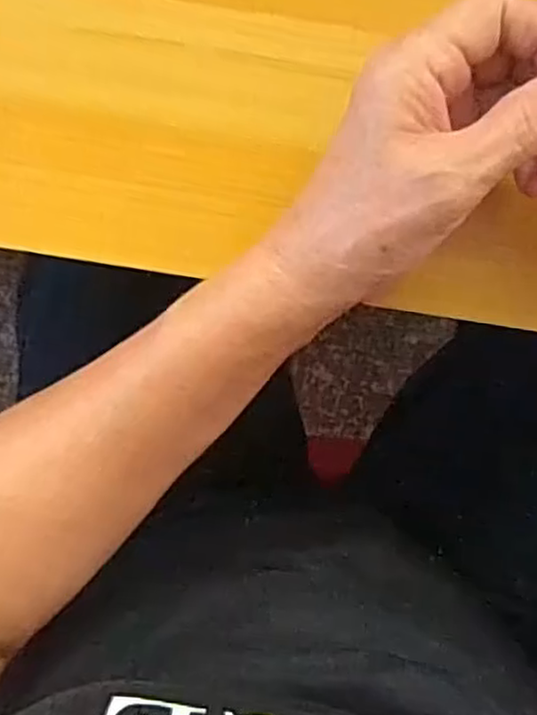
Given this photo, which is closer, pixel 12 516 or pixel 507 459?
pixel 12 516

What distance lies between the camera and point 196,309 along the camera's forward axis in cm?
26.7

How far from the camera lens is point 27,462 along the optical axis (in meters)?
0.277

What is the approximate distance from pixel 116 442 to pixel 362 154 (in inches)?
5.55

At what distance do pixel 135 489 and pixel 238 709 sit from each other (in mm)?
113

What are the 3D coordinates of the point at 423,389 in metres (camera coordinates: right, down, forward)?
(0.107, 0.022, 0.465)

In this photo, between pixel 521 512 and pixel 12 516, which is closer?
pixel 12 516

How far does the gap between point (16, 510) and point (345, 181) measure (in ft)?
0.572

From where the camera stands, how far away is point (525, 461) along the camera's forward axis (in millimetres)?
446

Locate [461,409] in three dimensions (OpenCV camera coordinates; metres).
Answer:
(0.132, 0.035, 0.460)

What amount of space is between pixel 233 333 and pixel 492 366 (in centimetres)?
24.9

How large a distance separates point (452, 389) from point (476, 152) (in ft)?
0.850

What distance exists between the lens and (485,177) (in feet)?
0.744

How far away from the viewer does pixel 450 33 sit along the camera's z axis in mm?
230

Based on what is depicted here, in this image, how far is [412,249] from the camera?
0.790 ft

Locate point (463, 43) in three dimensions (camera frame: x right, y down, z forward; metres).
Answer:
(0.067, -0.108, 0.232)

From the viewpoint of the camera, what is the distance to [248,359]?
0.899 ft

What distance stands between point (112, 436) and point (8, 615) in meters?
0.090

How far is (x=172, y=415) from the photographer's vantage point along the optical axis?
0.277m

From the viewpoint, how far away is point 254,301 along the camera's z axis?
0.260m
